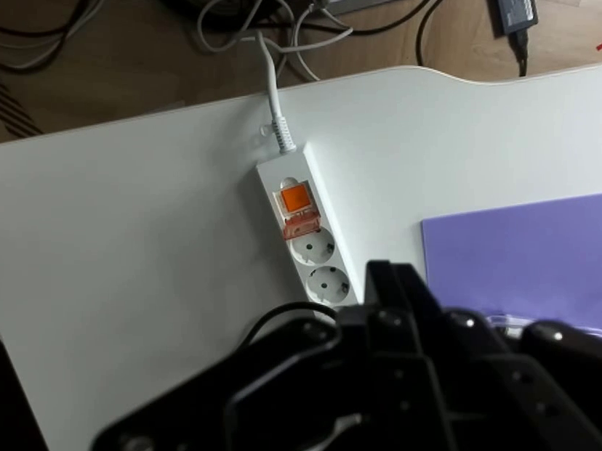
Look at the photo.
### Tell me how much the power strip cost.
Can't tell from the photo.

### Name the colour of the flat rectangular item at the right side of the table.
The flat rectangular item is purple.

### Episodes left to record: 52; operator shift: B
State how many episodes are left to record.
There are 52 episodes left to record.

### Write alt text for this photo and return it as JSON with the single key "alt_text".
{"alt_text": "Overhead view of a power strip on a table, with a flat sheet-like item to the right, cables on the floor, and a dark gripper in the foreground."}

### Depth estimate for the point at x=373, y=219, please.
Approximately 510 mm.

